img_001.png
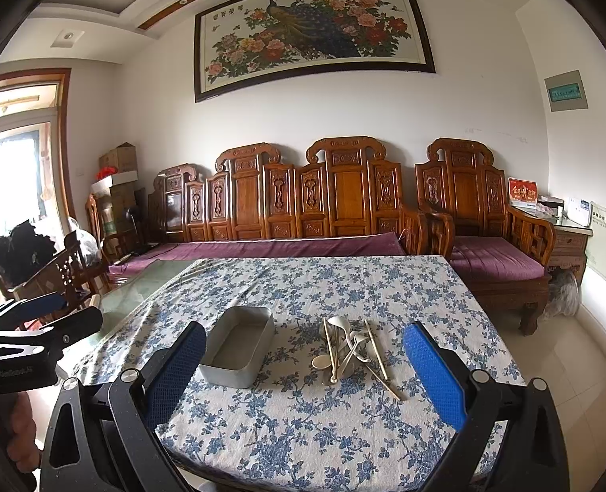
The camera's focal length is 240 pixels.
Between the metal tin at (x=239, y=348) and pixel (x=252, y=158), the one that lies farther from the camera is pixel (x=252, y=158).
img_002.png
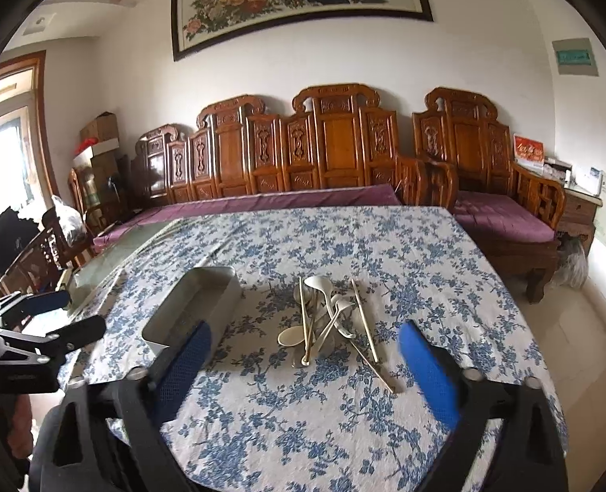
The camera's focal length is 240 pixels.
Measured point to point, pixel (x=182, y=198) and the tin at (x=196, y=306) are one hundred forty-seven centimetres apart.
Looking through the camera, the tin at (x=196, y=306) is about forty-five centimetres away.
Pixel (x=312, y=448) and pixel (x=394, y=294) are thirty centimetres apart.
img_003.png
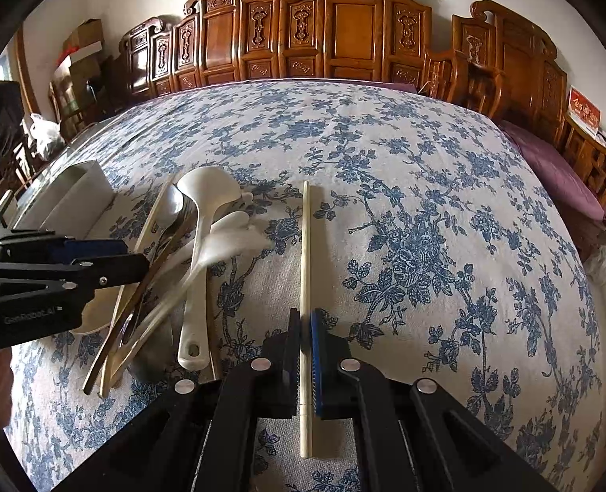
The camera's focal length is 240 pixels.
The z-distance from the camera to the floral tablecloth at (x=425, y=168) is twenty-two centimetres.
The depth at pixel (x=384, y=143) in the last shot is twenty-five centimetres.
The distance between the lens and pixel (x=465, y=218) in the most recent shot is seventeen centimetres.
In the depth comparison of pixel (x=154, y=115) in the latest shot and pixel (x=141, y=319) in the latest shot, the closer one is pixel (x=141, y=319) in the latest shot.
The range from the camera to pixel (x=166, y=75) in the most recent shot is one hundred eight centimetres.
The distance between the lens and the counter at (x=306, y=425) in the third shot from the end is thirty-one centimetres.
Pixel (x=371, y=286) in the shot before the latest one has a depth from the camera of forty-five centimetres.
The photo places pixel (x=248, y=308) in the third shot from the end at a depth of fifty-eight centimetres.
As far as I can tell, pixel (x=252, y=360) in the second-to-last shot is thirty-three centimetres from the camera.
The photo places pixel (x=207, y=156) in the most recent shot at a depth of twenty-five centimetres.
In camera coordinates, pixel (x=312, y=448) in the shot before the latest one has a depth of twenty centimetres.
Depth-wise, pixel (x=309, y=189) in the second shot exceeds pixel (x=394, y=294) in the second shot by one hundred four centimetres.
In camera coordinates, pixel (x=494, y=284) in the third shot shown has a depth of thirteen centimetres.
